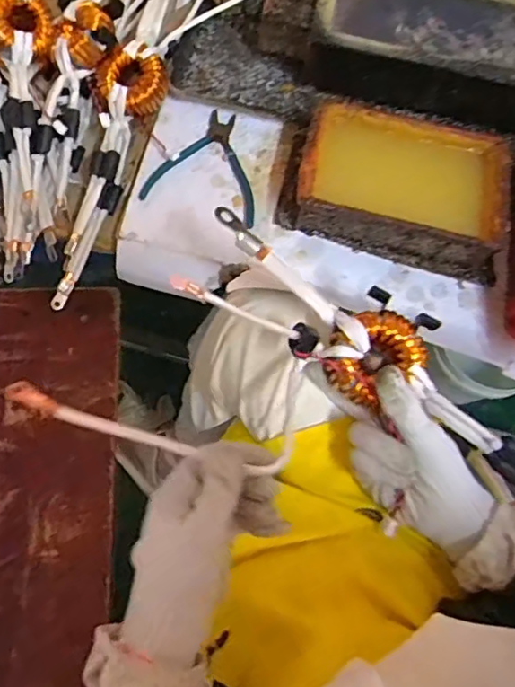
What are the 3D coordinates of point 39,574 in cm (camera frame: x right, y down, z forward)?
(-22.5, 22.9, 59.5)

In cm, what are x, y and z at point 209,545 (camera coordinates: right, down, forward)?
(-3.4, 12.9, 39.1)

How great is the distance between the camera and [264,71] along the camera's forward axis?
2.181 ft

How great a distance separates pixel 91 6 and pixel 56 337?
39.1 centimetres

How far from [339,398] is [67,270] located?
306mm

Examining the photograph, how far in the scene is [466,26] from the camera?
0.617m

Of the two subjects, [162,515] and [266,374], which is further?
[266,374]

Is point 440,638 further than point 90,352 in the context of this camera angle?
No

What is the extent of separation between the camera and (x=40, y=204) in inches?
22.71

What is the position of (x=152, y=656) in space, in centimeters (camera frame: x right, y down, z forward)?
(-6.6, 18.4, 36.4)

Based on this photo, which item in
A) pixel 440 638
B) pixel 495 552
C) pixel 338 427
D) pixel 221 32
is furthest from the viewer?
pixel 221 32

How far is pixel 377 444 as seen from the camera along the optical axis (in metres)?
0.460

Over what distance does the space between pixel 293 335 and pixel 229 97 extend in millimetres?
340

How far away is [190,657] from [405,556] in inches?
7.63

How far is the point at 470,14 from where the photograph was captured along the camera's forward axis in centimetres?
62.4

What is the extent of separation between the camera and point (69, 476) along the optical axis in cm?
62.9

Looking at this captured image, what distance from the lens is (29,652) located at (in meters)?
0.581

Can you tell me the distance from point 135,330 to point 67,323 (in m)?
0.458

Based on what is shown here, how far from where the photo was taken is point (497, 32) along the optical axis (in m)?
0.607

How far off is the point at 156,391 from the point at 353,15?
88.0 cm

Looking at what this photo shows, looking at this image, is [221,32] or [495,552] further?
[221,32]

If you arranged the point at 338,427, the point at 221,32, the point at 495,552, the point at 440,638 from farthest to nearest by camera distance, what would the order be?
the point at 221,32 > the point at 338,427 > the point at 495,552 > the point at 440,638

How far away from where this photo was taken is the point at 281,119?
0.632 metres
